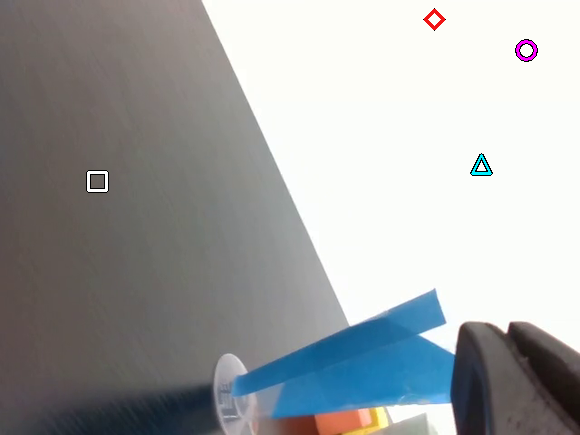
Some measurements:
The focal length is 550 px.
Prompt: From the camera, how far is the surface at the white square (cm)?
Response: 25.2

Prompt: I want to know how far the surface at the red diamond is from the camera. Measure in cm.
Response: 58.0

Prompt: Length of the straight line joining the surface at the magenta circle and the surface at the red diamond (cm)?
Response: 10.2

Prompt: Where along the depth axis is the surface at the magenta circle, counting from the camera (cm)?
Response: 58.3

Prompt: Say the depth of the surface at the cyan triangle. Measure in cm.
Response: 64.0

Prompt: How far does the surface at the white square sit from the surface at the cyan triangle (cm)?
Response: 49.7

